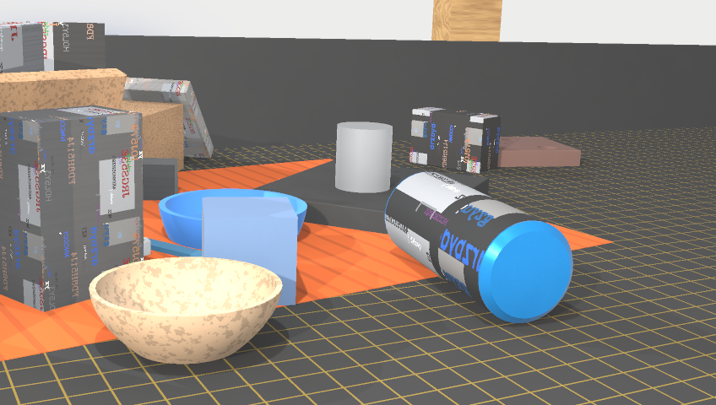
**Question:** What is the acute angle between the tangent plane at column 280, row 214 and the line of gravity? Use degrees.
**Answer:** 88

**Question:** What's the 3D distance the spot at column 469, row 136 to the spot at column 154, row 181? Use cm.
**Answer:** 30.8

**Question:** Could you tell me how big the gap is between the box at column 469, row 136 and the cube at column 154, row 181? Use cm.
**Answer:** 26.3

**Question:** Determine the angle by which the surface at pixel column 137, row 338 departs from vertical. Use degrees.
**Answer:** 32

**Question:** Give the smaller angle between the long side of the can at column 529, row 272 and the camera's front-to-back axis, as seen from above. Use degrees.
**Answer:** 20

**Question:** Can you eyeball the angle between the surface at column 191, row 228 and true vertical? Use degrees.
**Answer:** 14

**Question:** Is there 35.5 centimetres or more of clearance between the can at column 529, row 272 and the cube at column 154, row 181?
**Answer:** no

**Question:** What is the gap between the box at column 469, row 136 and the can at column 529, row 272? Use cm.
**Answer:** 27.4

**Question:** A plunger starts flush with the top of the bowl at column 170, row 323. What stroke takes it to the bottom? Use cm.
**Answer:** 2.4

